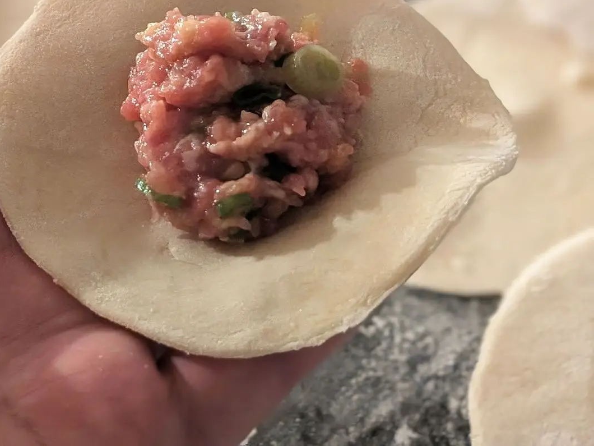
**please estimate depth for the round dumpling wrapper near (101, 167)
(a) 21.2 cm
(b) 43.9 cm**
(a)

**Before I do anything, I need to know how wide the pink minced meat near (229, 133) is.
(a) 4.0 cm
(b) 13.4 cm
(c) 6.0 cm
(d) 9.0 cm**
(a)

